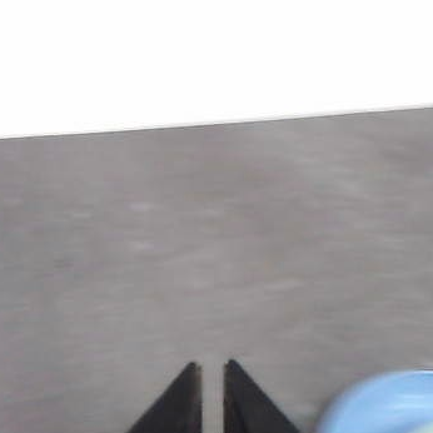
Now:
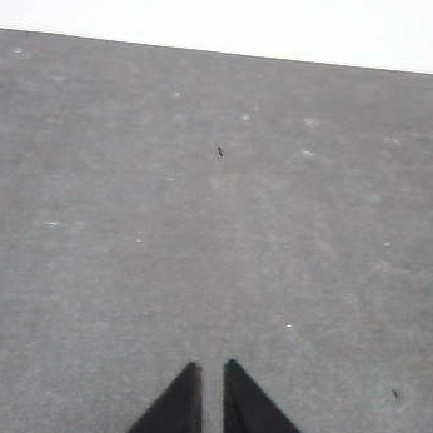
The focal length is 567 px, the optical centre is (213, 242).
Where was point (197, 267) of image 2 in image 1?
[57, 403]
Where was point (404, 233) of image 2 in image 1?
[226, 316]
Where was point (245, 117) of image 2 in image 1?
[86, 214]
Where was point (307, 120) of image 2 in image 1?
[138, 205]
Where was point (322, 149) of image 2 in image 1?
[154, 238]
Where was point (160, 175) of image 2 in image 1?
[12, 307]
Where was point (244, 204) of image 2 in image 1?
[92, 321]
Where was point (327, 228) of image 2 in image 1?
[163, 328]
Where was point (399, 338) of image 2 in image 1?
hidden
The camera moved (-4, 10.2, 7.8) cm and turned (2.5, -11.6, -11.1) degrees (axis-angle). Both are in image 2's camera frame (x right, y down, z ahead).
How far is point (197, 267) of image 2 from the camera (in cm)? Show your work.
In image 1: (57, 403)
Lens distortion: small
Without the rotation = (57, 403) rotated by (-2.5, 11.6, 11.1) degrees = (144, 402)
Shift in y = 402 - 267 = 135 px
Pixels from centre = 402 - 242 = 160 px
Depth = (focal length * move down - pixels from centre * move ahead) / shift = (567 * 10.2 - 160 * 7.8) / 135 = (5783.4 - 1248) / 135 = 4535.4 / 135 = 33.6 cm
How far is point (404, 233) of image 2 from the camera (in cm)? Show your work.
In image 1: (226, 316)
Lens distortion: small
Without the rotation = (226, 316) rotated by (-2.5, 11.6, 11.1) degrees = (325, 356)
Shift in y = 356 - 233 = 123 px
Pixels from centre = 356 - 242 = 114 px
Depth = (focal length * move down - pixels from centre * move ahead) / shift = (567 * 10.2 - 114 * 7.8) / 123 = (5783.4 - 889.2) / 123 = 4894.2 / 123 = 39.8 cm
